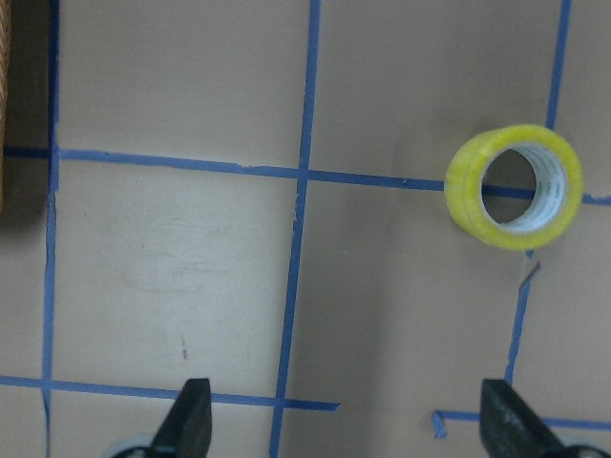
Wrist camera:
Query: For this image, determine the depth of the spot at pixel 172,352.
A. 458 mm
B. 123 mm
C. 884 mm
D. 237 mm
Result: A.
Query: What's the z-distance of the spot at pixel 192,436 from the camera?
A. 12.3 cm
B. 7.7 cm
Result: A.
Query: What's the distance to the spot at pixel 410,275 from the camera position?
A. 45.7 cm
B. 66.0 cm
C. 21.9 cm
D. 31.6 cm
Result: A.
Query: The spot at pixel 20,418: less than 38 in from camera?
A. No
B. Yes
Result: B.
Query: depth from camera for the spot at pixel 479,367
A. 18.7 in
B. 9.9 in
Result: A.
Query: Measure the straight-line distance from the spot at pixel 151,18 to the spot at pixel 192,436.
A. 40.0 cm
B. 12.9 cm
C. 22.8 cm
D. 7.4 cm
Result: A.
